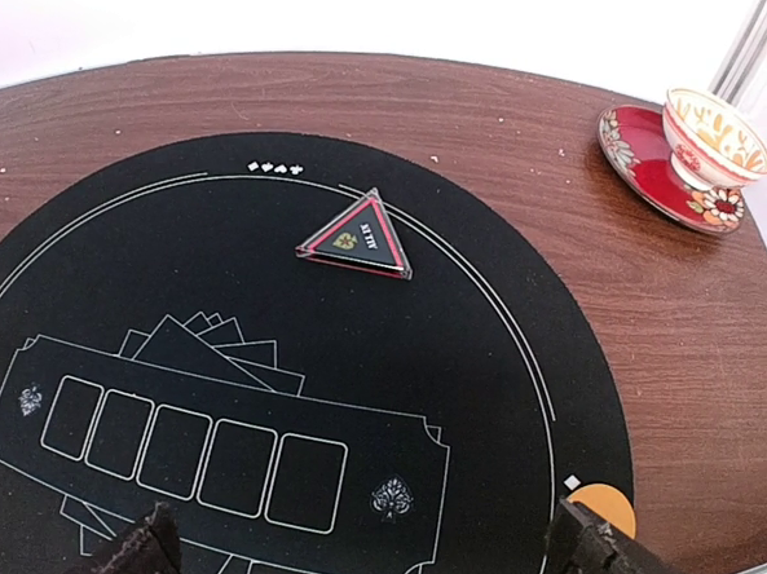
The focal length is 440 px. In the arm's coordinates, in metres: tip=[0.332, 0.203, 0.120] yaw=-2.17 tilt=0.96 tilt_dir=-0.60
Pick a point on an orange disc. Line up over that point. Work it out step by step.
Orange disc: pixel (603, 499)
Where the gripper would land: (367, 540)
Error right in the image: about 0.122 m
Error up in the image: about 0.007 m
Image right, in the arm's axes = (cos(yaw), sin(yaw)) = (cos(-2.17), sin(-2.17)) = (-0.564, -0.826)
Image up, in the arm's axes = (-sin(yaw), cos(yaw)) = (0.826, -0.564)
Move = error right * image right + error up * image up = 0.122 * (-0.564, -0.826) + 0.007 * (0.826, -0.564) = (-0.063, -0.105) m
New position = tip + move = (0.332, 0.203) + (-0.063, -0.105) = (0.269, 0.098) m
Length of the move = sqrt((-0.063)^2 + (-0.105)^2) = 0.122 m
Already lined up (within 0.02 m)? 0.122 >= 0.02, so no
